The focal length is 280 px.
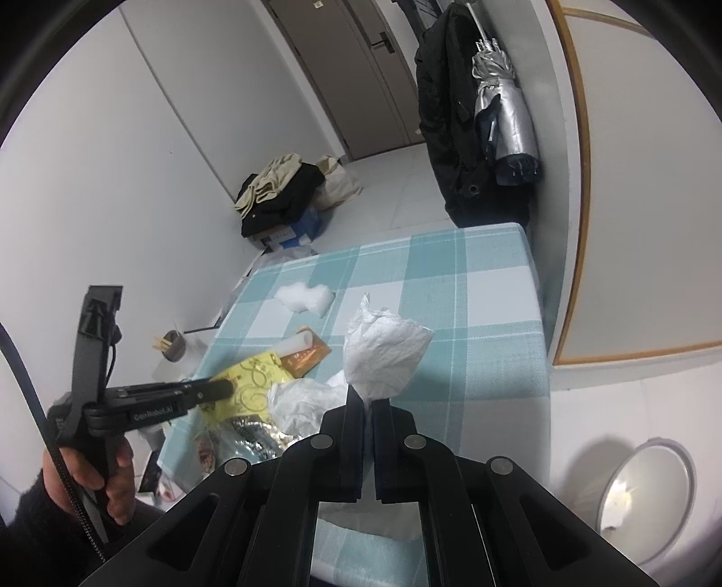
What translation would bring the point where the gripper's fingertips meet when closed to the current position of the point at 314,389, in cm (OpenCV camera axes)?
(-2.8, 0.2, 0.7)

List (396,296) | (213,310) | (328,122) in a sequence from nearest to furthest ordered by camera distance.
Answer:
(396,296)
(213,310)
(328,122)

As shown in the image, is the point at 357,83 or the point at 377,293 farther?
the point at 357,83

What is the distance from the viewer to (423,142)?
203.1 centimetres

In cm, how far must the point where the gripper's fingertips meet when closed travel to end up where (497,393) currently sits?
11.0

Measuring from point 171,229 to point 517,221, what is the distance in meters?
1.24

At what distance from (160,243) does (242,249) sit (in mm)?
477

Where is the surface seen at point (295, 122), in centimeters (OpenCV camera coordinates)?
(-55.8, -147.0, 172.2)

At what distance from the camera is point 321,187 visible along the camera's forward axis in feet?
4.69

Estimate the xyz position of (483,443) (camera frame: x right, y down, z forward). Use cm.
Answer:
(7.9, 8.9, 16.3)

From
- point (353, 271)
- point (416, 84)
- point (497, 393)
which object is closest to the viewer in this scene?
point (497, 393)

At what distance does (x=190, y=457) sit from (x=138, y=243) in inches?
39.37

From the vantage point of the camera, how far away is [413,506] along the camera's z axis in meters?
0.11

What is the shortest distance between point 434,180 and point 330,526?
158.4 cm

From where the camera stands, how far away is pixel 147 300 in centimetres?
84.8

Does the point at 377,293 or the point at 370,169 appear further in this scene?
the point at 370,169

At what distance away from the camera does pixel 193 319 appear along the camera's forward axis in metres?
1.04

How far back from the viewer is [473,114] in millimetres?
300

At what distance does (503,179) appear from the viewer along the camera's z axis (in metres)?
0.33

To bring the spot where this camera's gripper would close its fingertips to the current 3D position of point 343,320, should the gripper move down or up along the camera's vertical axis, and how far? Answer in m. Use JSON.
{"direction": "up", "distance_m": 0.029}

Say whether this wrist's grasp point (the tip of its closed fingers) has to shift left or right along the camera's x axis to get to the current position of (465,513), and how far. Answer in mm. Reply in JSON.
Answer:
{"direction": "right", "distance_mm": 21}

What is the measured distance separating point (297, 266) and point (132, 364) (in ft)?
2.97

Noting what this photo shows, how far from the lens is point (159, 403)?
140 mm

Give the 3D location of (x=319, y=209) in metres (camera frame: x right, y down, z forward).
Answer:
(-0.295, -0.631, 1.594)

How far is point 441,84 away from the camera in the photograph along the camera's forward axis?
0.29 metres

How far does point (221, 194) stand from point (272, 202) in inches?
13.76
